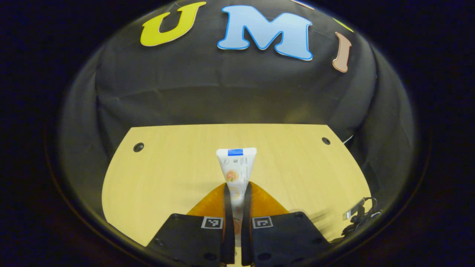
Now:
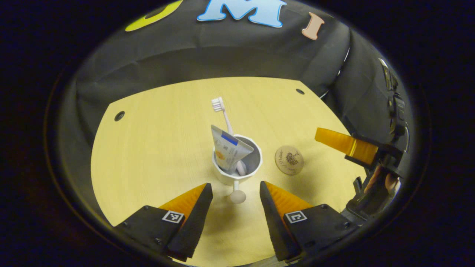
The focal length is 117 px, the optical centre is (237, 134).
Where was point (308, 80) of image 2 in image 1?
[336, 123]
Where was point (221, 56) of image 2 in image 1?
[246, 99]
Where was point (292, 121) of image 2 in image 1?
[309, 184]
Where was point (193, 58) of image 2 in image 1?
[216, 99]
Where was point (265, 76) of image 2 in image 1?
[291, 122]
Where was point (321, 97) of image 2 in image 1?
[345, 142]
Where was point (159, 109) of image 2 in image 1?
[175, 153]
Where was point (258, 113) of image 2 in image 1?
[275, 175]
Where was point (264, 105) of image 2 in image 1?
[283, 164]
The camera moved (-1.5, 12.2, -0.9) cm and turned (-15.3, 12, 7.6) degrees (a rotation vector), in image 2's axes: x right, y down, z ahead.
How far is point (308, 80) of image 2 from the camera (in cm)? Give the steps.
Match in image 1: (336, 123)
Lens distortion: too large to triangulate
Depth by eye ≈ 65.1 cm
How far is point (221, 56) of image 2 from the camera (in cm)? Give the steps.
Match in image 1: (246, 99)
Lens distortion: too large to triangulate
Depth by eye ≈ 43.8 cm
